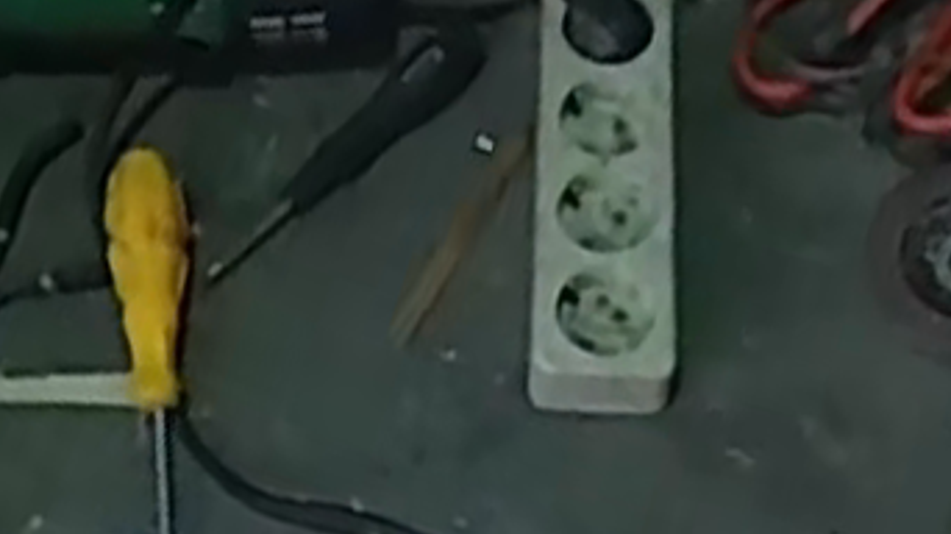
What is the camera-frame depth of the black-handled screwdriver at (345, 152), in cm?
79.2
